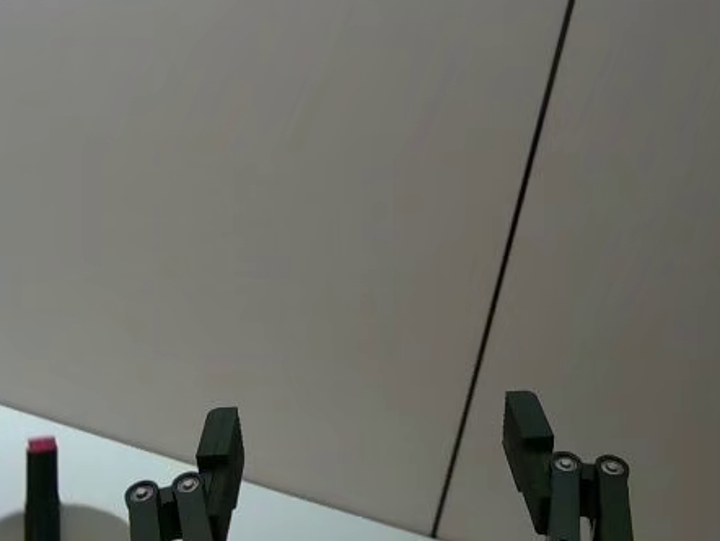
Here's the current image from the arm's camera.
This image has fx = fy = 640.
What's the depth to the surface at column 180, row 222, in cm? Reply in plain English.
Measured from the camera, the surface at column 180, row 222 is 44.1 cm away.

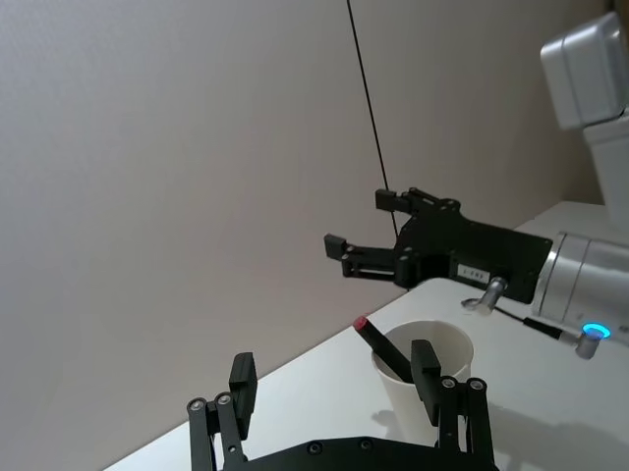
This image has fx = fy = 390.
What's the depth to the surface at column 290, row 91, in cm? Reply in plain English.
Measured from the camera, the surface at column 290, row 91 is 46.5 cm away.

